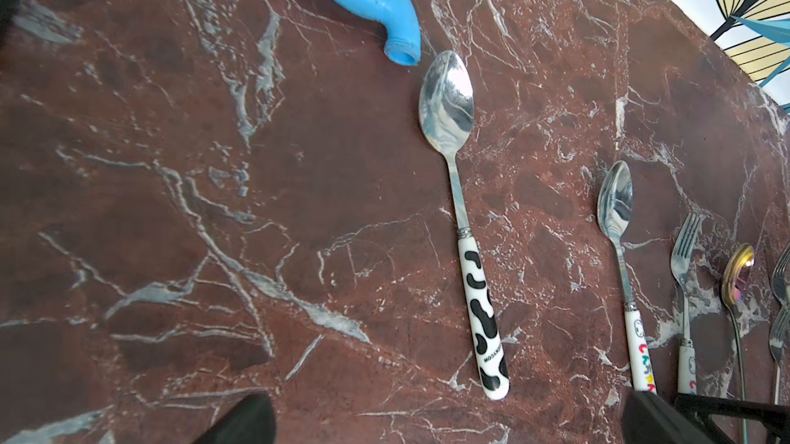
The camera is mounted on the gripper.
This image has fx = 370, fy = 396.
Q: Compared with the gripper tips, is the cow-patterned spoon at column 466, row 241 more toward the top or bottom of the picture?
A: top
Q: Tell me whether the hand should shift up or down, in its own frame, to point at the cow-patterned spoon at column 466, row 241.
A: down
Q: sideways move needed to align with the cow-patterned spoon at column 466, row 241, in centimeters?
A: right by 1.0
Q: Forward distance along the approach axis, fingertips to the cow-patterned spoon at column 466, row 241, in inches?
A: 4.5
